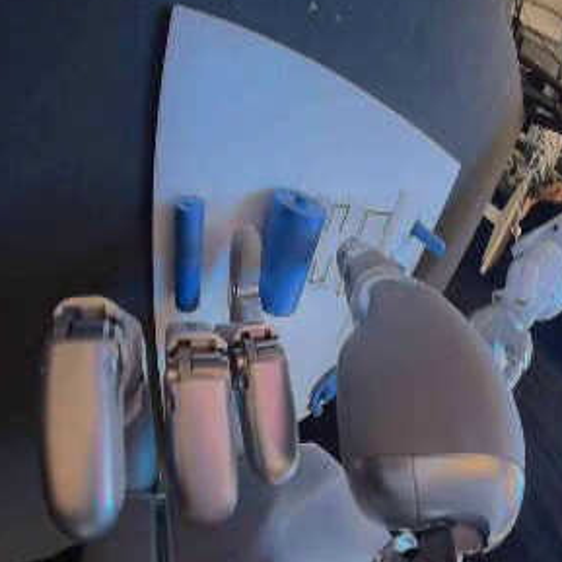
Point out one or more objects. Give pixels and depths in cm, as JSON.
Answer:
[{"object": "thick blue cylinder", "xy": [290, 247], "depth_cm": 14.5}, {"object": "thinner blue peg", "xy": [189, 247], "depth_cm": 11.9}]

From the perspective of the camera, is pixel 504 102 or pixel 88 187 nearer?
pixel 88 187

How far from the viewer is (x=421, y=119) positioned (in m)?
0.209

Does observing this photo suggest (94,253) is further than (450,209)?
No

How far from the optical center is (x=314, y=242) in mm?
147

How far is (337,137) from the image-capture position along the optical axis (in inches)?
6.38

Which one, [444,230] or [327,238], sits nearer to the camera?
[327,238]

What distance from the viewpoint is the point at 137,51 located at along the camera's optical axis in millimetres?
80

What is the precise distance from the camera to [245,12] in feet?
0.311

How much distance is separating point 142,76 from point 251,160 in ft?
0.212

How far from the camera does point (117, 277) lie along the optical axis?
4.74 inches

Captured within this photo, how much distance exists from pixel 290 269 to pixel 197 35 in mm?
107

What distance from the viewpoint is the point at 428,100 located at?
0.202m

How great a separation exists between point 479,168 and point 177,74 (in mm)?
515

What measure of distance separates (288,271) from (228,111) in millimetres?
76

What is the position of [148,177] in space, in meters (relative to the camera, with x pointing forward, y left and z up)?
(0.109, 0.061, 0.038)

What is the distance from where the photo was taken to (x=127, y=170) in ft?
0.332

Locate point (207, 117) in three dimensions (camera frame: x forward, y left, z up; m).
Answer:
(0.110, 0.034, 0.060)
